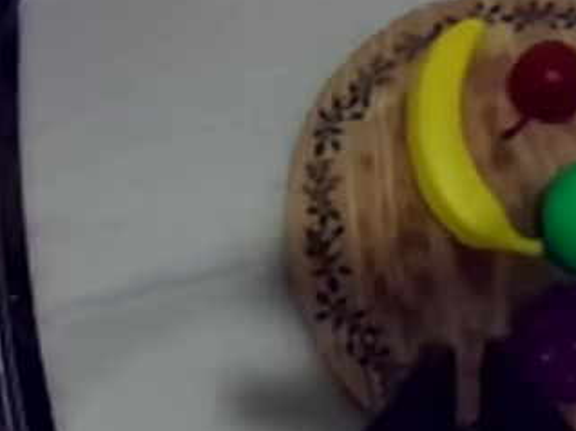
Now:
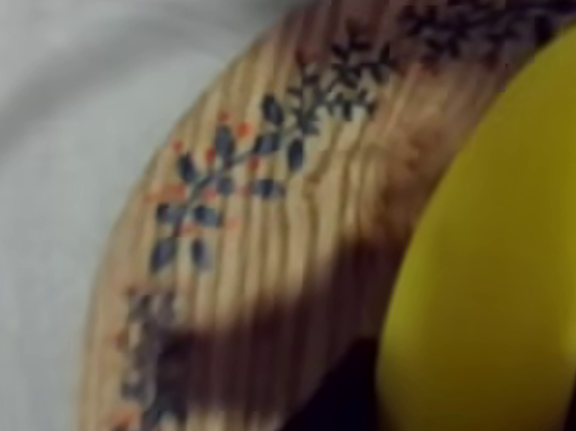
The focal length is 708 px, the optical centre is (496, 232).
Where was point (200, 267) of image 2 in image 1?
[333, 154]
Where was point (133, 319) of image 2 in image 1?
[307, 182]
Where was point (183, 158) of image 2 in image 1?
[318, 114]
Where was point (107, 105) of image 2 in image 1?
[274, 108]
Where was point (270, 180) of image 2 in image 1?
[356, 115]
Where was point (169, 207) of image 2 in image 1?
[316, 134]
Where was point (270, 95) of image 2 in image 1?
[349, 85]
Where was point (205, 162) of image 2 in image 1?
[328, 114]
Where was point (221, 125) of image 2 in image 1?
[332, 100]
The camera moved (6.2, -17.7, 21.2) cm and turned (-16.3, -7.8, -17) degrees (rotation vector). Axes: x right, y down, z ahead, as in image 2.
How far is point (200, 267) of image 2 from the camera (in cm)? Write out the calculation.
Same point in image 1: (333, 154)
Lens distortion: too large to triangulate
Depth by eye ≈ 15.5 cm
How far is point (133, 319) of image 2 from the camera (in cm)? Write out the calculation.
Same point in image 1: (307, 182)
Lens distortion: too large to triangulate
Depth by eye ≈ 15.4 cm
